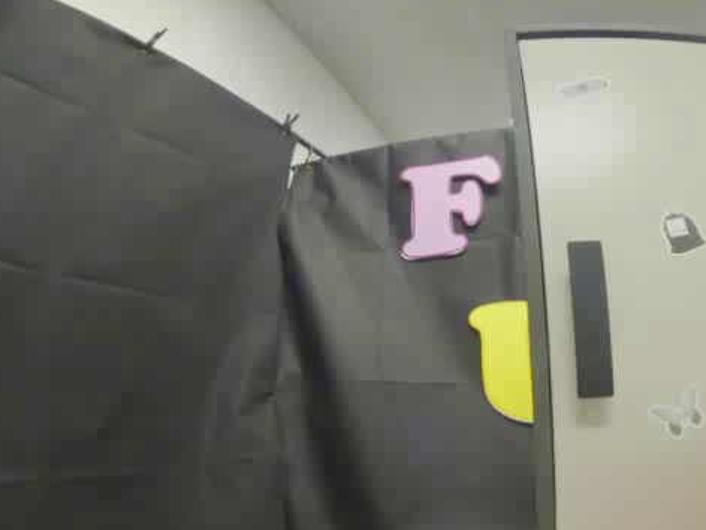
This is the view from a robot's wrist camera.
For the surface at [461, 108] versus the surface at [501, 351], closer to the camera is the surface at [501, 351].
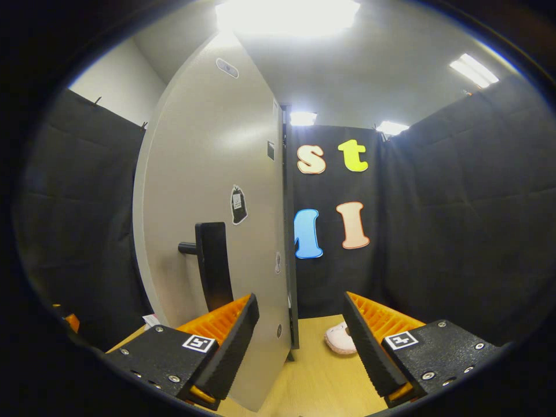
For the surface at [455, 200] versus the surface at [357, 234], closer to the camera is the surface at [455, 200].
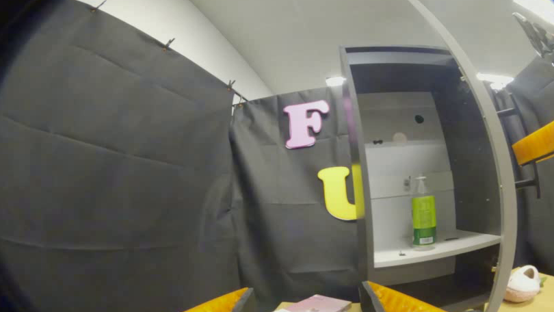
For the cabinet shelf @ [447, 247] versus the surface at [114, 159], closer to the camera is the cabinet shelf @ [447, 247].
